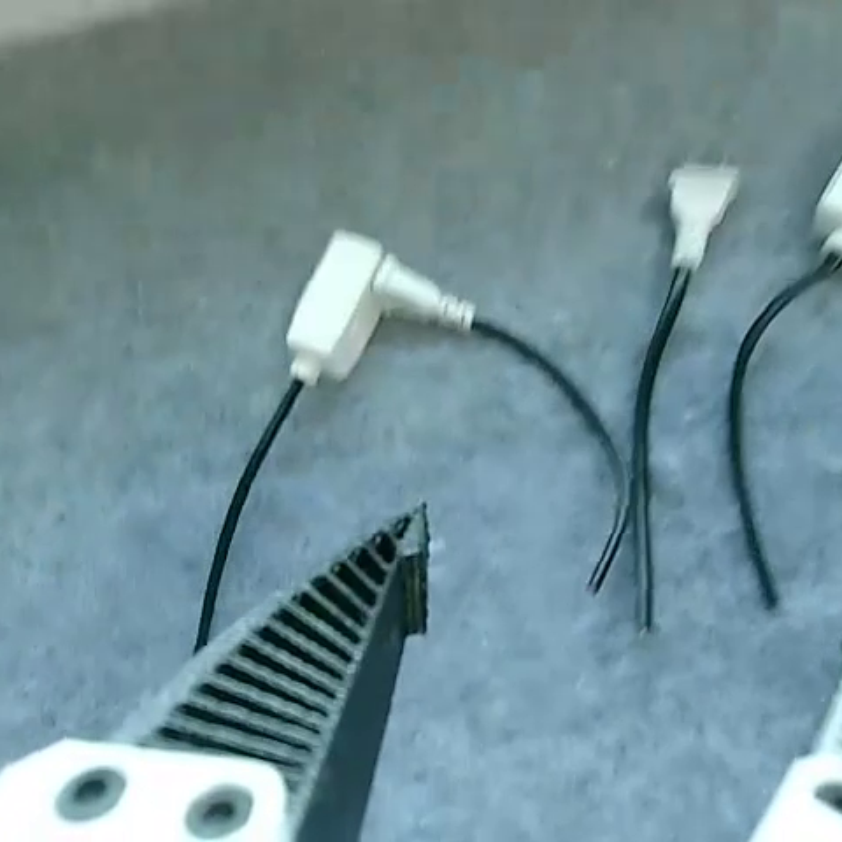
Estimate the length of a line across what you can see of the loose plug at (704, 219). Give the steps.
Physical size: about 3.3 cm
Endpoints: (704, 165), (704, 255)
Size in the image = 255 - 165 = 90 px
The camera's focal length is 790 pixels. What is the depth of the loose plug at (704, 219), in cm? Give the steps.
Depth = focal length * physical size / size in the image = 790 * 3.3 / 90 = 29.0 cm
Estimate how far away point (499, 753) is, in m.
0.230
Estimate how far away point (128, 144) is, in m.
0.379
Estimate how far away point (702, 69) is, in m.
0.310
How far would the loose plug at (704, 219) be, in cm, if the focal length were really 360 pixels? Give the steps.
Depth = focal length * physical size / size in the image = 360 * 3.3 / 90 = 13.2 cm
